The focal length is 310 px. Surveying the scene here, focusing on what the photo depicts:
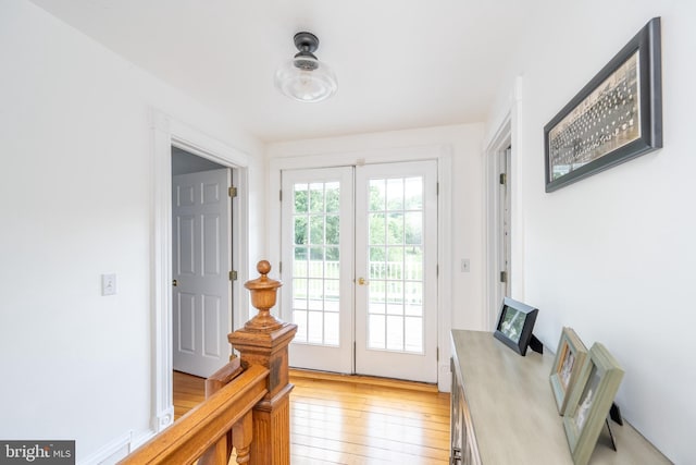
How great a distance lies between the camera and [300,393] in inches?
100

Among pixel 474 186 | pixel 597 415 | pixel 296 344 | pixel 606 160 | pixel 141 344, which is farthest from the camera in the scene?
pixel 296 344

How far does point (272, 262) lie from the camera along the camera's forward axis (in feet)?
10.1

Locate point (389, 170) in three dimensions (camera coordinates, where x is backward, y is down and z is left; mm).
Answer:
(-2764, -560, -378)

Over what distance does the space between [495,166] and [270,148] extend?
2074mm

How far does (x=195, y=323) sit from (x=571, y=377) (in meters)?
3.02

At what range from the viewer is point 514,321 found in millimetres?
1067

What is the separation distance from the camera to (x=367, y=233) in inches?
111

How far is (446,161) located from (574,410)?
7.40ft

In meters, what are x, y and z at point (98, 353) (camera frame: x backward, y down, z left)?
(-1.52, 0.60, 1.24)

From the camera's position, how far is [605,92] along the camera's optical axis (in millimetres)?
749

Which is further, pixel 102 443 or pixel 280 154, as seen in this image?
pixel 280 154

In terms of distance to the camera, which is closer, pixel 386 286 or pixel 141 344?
pixel 141 344

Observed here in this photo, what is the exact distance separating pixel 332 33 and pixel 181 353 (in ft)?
9.96

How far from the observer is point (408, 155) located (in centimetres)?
270

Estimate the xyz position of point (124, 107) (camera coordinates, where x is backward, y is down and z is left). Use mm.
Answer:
(-1664, -680, 1215)

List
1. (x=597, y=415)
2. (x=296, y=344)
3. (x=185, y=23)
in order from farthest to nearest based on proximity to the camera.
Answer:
1. (x=296, y=344)
2. (x=185, y=23)
3. (x=597, y=415)

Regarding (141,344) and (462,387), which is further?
(141,344)

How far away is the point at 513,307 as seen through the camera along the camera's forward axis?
3.63 ft

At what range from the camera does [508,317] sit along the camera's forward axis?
3.70 feet

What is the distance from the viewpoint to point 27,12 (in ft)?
4.13

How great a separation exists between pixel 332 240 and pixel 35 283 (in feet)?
6.59

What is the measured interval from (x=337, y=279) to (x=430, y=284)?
846 millimetres
